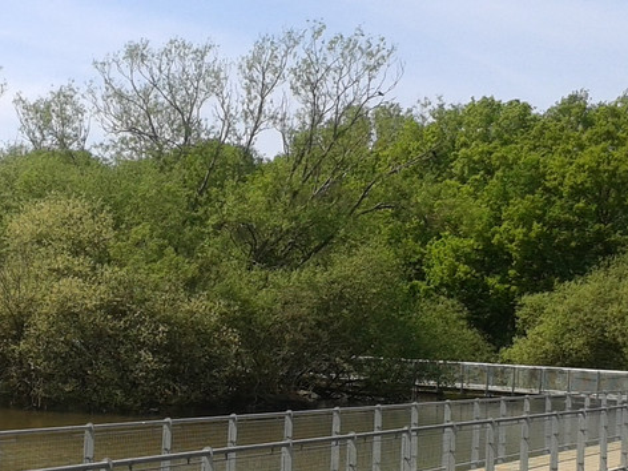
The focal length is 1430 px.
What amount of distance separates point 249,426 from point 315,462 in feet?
38.3

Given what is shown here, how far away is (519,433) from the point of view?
21.0 meters

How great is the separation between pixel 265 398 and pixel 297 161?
10472mm

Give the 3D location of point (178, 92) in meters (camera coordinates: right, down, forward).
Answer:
(-4.84, -5.10, 51.40)

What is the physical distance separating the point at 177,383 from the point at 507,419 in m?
22.0

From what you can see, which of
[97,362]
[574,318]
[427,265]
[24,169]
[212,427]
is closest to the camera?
[212,427]

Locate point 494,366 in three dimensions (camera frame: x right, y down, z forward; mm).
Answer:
(6473, 4717, 51541)

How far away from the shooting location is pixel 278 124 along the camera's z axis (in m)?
51.4

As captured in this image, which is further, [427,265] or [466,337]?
[427,265]

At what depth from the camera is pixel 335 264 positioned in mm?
45758

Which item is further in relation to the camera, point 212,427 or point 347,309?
point 347,309

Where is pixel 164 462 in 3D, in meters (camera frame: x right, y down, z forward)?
(-1.25, 1.89, 11.79)

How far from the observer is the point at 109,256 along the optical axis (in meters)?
41.8

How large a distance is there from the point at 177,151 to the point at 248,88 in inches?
131

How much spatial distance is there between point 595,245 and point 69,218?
30.1 m

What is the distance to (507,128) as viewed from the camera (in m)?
75.5

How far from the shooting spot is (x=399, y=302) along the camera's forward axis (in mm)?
47651

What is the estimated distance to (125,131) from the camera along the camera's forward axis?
51848 millimetres

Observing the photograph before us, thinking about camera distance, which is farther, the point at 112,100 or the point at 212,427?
the point at 112,100

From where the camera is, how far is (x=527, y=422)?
20667mm

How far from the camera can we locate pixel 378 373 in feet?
153

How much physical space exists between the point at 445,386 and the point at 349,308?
631 centimetres

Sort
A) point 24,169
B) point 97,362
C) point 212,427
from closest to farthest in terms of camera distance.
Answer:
point 212,427
point 97,362
point 24,169
